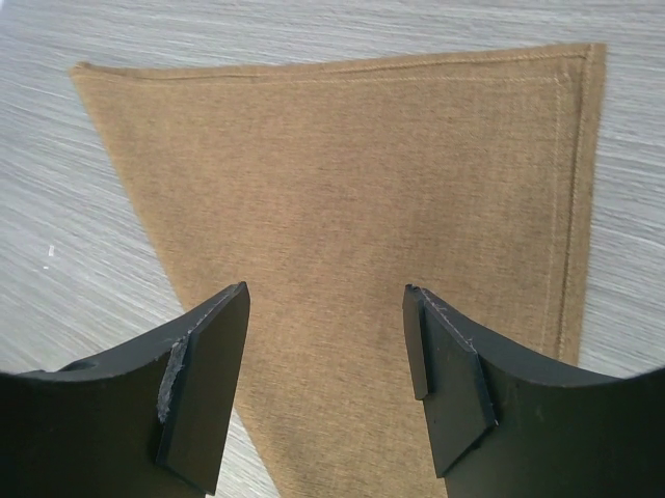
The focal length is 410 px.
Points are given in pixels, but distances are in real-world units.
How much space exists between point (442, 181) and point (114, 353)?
0.758ft

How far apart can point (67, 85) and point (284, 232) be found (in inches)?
12.58

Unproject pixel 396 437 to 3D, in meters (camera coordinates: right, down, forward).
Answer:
(0.040, 0.121, 0.259)

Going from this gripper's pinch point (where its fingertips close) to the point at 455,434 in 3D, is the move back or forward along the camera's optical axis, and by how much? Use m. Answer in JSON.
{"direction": "back", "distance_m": 0.055}

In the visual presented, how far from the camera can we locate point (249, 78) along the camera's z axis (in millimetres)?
340

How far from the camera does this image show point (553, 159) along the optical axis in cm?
24.8

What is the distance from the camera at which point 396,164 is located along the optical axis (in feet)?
0.932

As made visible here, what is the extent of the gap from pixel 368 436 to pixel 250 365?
0.099 m

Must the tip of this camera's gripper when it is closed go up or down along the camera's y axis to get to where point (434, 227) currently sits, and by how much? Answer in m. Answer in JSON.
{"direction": "up", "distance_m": 0.032}

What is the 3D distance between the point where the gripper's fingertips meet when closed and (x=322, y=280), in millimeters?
142

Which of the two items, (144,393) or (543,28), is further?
(543,28)

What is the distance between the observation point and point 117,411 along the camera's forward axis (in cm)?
6.1

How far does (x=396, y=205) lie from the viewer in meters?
0.280

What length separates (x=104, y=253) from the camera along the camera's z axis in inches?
14.80

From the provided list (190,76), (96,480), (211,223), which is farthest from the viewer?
(190,76)

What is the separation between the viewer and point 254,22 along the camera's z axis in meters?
0.349

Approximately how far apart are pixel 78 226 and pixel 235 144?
189mm

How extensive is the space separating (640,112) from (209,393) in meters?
0.275

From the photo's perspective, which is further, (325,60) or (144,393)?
(325,60)

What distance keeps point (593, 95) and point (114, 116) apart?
1.311 feet

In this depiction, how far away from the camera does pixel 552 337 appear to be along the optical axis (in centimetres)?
23.5

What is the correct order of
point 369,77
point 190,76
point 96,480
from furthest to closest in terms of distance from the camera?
point 190,76 > point 369,77 > point 96,480

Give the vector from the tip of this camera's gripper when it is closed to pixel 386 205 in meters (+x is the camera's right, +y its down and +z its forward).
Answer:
(0.039, -0.048, 0.133)

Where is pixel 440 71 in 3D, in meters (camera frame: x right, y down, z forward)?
(0.074, -0.124, 0.282)

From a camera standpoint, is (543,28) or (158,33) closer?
(543,28)

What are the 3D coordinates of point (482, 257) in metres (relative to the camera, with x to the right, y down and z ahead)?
(0.093, 0.006, 0.255)

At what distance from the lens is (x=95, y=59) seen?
41.8cm
